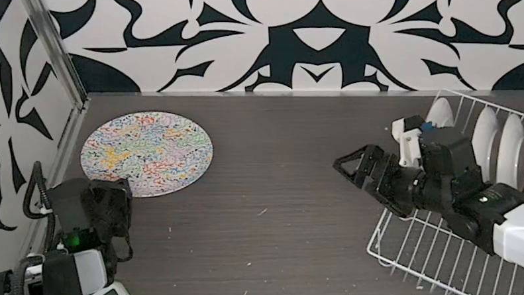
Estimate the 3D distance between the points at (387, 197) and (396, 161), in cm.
5.5
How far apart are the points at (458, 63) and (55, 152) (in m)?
0.994
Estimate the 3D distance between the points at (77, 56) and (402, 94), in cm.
80.5
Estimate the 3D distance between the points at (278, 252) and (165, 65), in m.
0.553
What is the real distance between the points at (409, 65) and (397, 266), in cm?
57.4
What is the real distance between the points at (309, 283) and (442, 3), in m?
0.664
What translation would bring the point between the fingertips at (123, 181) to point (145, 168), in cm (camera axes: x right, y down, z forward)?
3.1, -2.4, 3.6
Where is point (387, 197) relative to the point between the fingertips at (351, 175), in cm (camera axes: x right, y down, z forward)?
4.3, 2.7, -9.2
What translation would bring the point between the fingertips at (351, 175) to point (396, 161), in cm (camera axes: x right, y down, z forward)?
5.8, -2.6, -8.6
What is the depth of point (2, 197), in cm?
97.4
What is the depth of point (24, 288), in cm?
51.8
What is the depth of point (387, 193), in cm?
74.1
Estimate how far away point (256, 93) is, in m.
1.279
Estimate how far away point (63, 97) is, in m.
1.260
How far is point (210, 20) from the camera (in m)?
1.132
